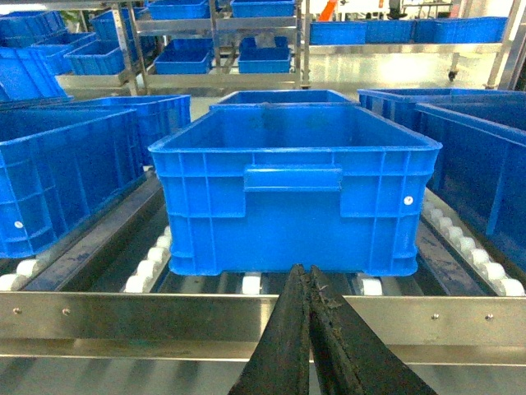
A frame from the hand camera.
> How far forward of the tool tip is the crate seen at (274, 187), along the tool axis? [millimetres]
233
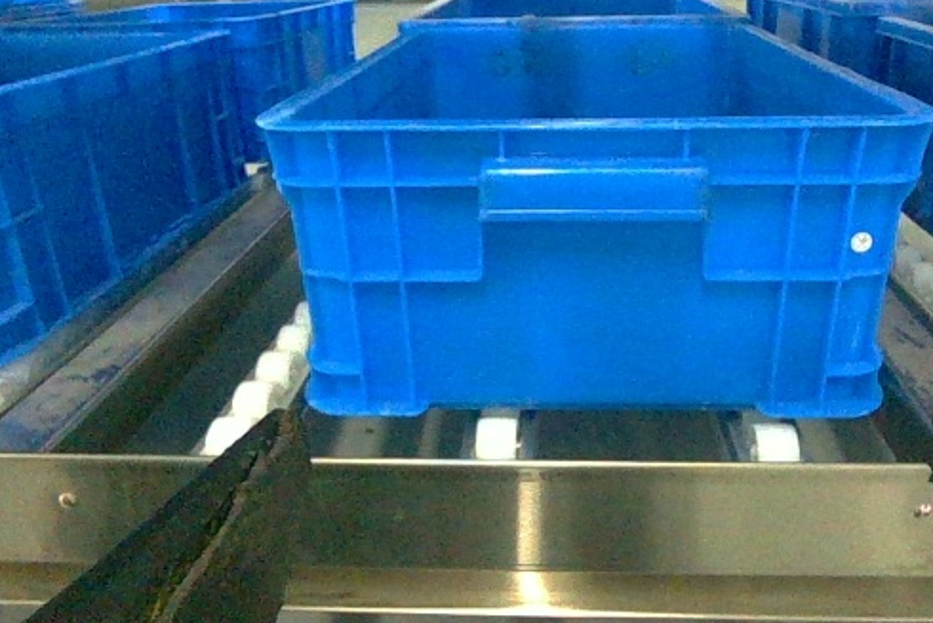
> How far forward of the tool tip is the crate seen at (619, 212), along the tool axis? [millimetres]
232
